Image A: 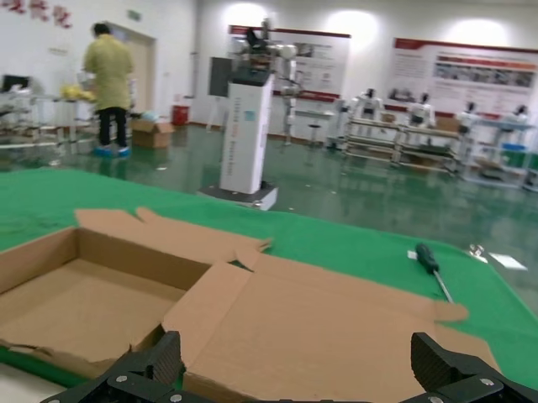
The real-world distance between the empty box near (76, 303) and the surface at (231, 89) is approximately two hundred twenty-seven centimetres.
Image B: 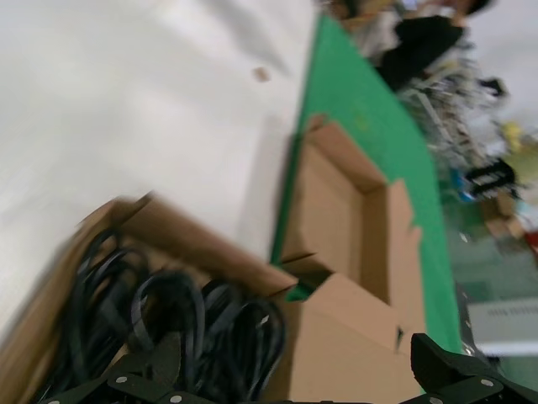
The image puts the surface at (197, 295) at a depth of twenty-five centimetres.
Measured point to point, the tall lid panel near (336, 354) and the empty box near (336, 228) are twenty-one centimetres apart.
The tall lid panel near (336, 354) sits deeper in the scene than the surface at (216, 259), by five centimetres.
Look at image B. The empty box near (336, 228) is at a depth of fifty-two centimetres.
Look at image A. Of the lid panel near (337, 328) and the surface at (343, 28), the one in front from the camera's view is the lid panel near (337, 328).
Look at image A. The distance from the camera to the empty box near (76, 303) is forty-one centimetres.
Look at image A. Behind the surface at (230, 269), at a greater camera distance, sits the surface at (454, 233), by two hundred seventy-seven centimetres.
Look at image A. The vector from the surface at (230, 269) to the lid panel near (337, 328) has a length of fifteen centimetres.
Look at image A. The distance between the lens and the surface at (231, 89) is two hundred forty-six centimetres.
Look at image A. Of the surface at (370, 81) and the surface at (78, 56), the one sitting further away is the surface at (370, 81).
